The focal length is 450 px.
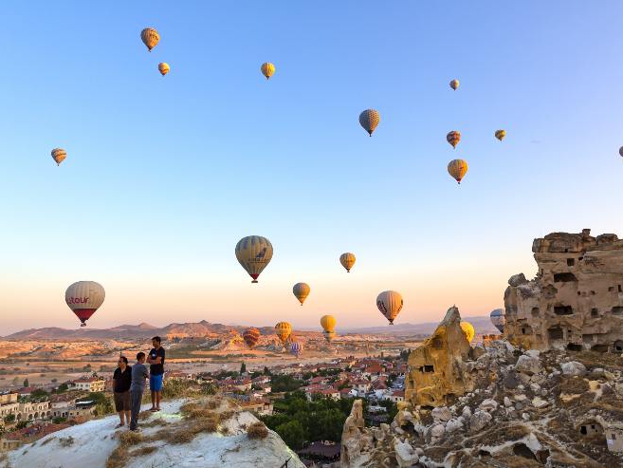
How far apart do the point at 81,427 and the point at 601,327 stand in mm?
24579

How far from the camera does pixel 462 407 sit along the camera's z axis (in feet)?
68.1

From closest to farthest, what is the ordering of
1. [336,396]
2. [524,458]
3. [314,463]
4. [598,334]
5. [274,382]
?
[524,458], [598,334], [314,463], [336,396], [274,382]

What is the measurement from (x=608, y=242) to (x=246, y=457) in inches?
948

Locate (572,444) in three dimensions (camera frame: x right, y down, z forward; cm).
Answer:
(931, 752, 1596)

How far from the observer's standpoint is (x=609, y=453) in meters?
15.1

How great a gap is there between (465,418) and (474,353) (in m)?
5.23

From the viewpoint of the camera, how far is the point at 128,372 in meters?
10.1

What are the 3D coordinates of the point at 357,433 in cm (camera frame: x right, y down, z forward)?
(232, 991, 2243)

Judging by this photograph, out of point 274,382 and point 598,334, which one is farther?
point 274,382

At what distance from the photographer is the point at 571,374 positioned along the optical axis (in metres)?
20.0

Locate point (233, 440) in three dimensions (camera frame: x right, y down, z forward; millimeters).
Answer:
(-1564, 4164, 9123)

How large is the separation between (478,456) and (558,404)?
4.33 m

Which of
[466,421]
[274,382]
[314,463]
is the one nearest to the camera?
[466,421]

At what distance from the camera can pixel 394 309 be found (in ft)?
141

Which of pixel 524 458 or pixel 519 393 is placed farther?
pixel 519 393

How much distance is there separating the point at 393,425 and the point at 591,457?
906cm

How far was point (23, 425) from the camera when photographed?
4628 cm

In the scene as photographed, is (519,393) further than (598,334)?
No

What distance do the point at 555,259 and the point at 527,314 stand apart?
3435mm

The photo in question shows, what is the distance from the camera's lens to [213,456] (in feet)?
28.1

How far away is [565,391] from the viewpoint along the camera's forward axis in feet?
61.6

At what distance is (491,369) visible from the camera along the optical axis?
22139 mm
